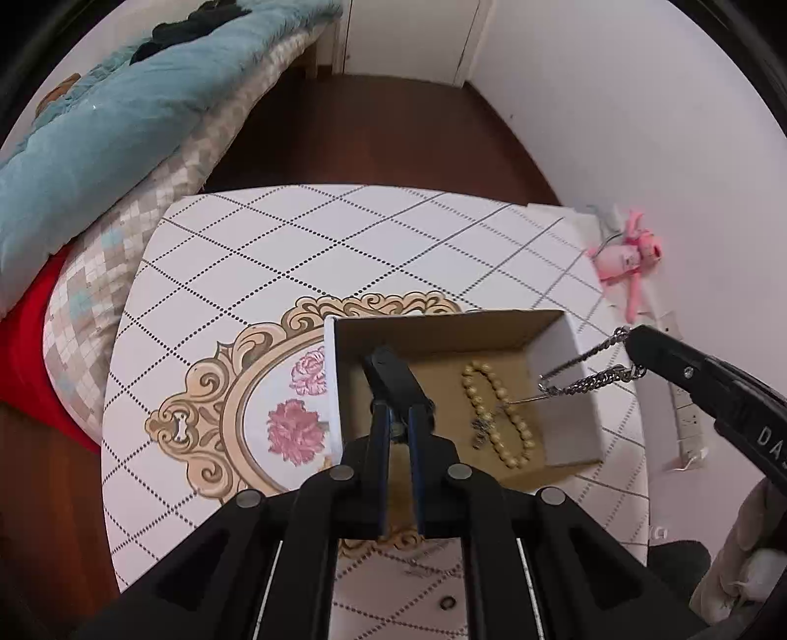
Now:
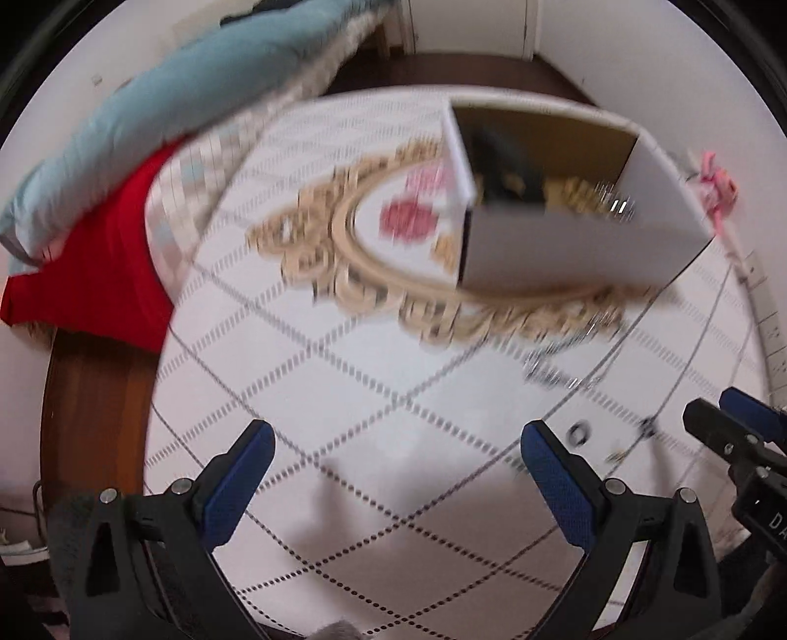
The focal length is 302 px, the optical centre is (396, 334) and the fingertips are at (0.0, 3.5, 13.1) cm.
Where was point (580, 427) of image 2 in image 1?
[449, 598]
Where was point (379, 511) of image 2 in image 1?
out of view
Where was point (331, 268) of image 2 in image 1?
[231, 483]
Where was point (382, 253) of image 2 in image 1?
[272, 474]
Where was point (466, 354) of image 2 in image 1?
[357, 561]
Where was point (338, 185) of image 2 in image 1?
[224, 374]
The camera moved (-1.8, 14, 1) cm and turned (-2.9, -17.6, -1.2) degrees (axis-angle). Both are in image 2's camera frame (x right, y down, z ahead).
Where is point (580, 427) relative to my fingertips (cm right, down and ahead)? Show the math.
Same point in image 1: (449, 598)
Lens distortion: too large to triangulate
Estimated depth ≈ 14.2 cm
Right of the camera ≈ 10.4 cm
Down from the camera ≈ 5.3 cm
Offset = (right, down, depth) − fingertips = (10.4, 5.3, 14.2) − (0.0, 3.5, 13.1) = (10.4, 1.8, 1.1) cm
Would closing now pinch that exact spot? no
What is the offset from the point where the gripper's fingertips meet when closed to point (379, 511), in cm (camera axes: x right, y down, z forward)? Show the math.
Same point in image 1: out of view, so can't triangulate
Estimated depth ≈ 13.9 cm
Right of the camera ≈ -0.9 cm
Down from the camera ≈ 9.3 cm
Offset = (right, down, depth) − fingertips = (-0.9, 9.3, 13.9) − (0.0, 3.5, 13.1) = (-0.9, 5.8, 0.8) cm
Would closing now pinch that exact spot? no
